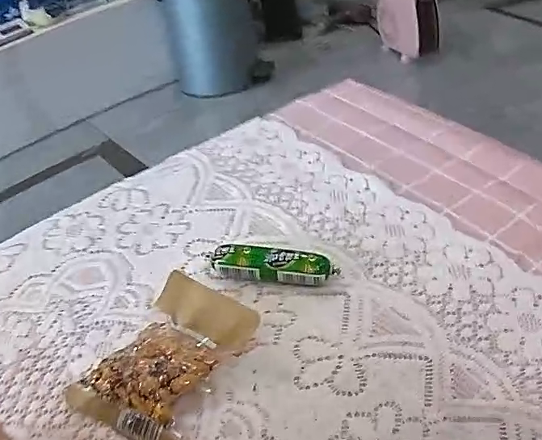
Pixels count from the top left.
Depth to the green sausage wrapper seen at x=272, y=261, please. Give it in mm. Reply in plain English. In camera coordinates, the green sausage wrapper seen at x=272, y=261 has a depth of 403 mm.
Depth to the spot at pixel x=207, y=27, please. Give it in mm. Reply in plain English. In camera coordinates, the spot at pixel x=207, y=27 has a depth of 1590 mm.
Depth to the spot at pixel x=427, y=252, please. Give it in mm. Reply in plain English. In camera coordinates, the spot at pixel x=427, y=252 has a depth of 421 mm.
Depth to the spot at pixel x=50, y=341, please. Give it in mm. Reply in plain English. In camera coordinates, the spot at pixel x=50, y=341 has a depth of 391 mm.
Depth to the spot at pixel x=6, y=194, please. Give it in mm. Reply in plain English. In camera coordinates, the spot at pixel x=6, y=194 has a depth of 1417 mm.
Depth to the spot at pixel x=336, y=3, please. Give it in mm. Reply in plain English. In camera coordinates, the spot at pixel x=336, y=3 has a depth of 2234 mm.
